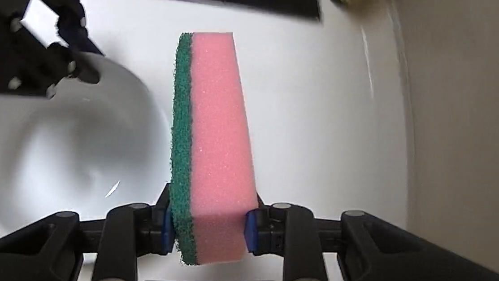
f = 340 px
Question: Edge to edge, how wide is the sponge? No need to be exact.
Answer: About 3 cm, judging by the image.

Question: Is it the white bowl or the sponge that's farther from the camera?
Answer: My answer is the white bowl.

